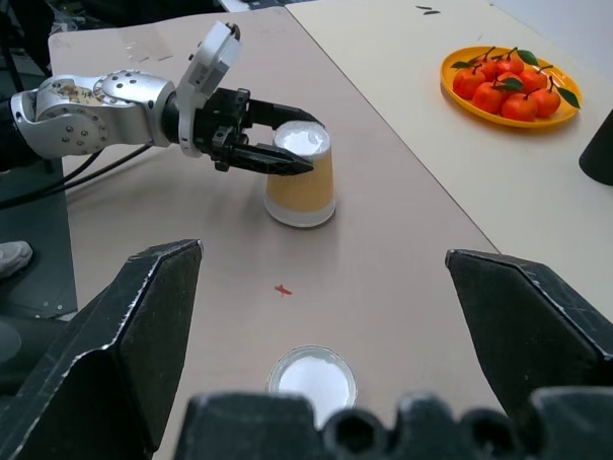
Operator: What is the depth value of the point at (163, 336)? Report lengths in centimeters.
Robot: 7.3 centimeters
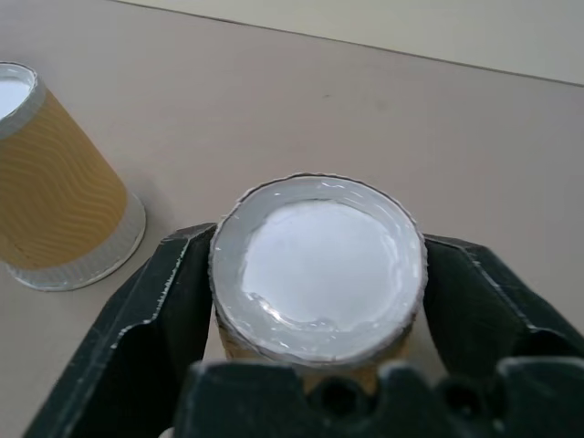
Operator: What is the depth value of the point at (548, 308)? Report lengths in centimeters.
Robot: 6.3 centimeters
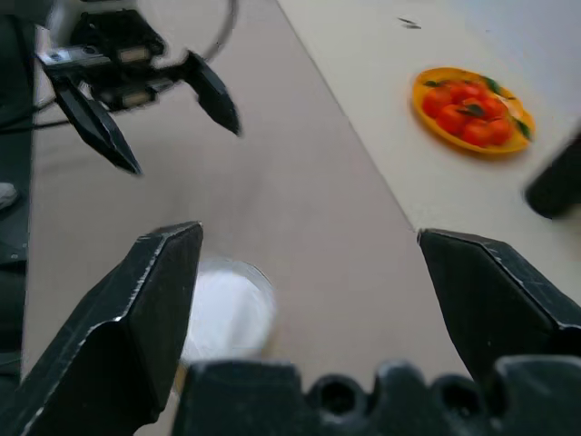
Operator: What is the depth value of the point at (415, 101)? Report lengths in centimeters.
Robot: 50.9 centimeters
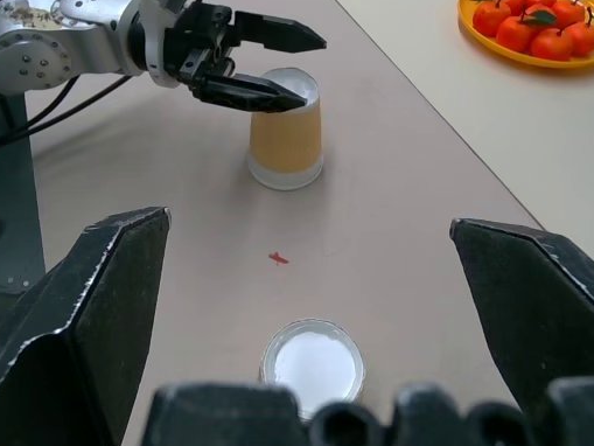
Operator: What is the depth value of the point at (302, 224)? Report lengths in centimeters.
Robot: 38.0 centimeters
